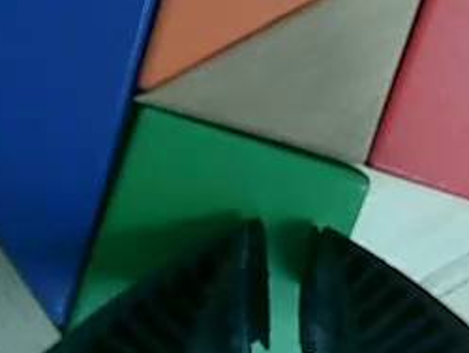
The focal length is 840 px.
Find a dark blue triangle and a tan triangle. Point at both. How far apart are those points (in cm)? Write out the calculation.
Dark blue triangle: at (10, 59), depth ≈ 11.2 cm
Tan triangle: at (306, 83), depth ≈ 12.1 cm
Offset across the image ≈ 3.9 cm
Depth offset = 12.1 − 11.2 = 0.9 cm
Straight-line distance = √(offset across the image² + depth offset²) = √(3.9² + 0.9²) = 4.0 cm
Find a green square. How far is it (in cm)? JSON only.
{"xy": [194, 177], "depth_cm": 11.9}
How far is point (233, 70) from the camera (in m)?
0.118
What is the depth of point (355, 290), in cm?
11.1
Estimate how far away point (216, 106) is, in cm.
11.8
